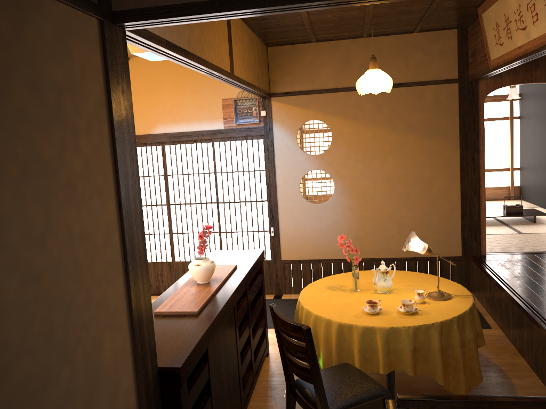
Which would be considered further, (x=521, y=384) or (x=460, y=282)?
(x=460, y=282)

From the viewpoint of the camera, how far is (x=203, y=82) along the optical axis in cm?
577

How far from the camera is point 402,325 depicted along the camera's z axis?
3073 mm

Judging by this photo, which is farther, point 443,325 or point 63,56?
point 443,325

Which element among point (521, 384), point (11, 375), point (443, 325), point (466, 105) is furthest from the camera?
point (466, 105)

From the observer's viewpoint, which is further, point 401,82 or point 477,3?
point 401,82

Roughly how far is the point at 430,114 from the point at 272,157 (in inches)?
74.6

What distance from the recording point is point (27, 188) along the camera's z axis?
134cm

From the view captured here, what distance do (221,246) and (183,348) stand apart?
12.2 feet

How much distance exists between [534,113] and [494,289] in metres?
5.10

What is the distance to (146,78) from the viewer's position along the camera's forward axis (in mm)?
5876

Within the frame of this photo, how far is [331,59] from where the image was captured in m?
5.51

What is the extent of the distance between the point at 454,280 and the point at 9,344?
5.22 metres

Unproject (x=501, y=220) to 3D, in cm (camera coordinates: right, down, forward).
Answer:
(361, 46, 746)

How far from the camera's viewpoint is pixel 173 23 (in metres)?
1.90

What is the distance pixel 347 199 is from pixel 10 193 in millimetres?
4686

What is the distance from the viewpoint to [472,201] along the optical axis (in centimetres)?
545

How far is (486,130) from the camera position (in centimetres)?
1324

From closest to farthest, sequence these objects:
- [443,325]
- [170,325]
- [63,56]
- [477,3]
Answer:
1. [63,56]
2. [170,325]
3. [443,325]
4. [477,3]

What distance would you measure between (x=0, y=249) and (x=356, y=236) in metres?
4.82

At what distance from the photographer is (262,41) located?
5265 millimetres

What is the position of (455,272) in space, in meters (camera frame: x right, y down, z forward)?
(2.15, 0.96, 5.57)

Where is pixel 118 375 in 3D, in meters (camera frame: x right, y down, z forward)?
(-0.59, 0.70, 1.80)
